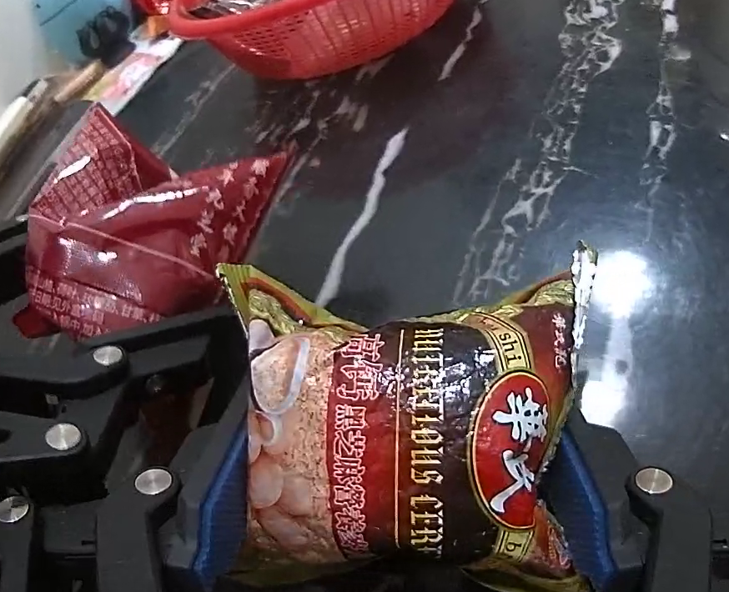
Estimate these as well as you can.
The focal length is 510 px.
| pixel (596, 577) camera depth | 64 millimeters |
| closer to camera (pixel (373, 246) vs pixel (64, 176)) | pixel (64, 176) |
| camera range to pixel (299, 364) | 94 millimeters |
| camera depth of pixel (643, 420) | 117 millimeters |
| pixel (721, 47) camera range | 166 millimeters |
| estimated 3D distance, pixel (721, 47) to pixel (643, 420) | 172 millimeters |
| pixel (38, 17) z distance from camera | 340 millimeters |
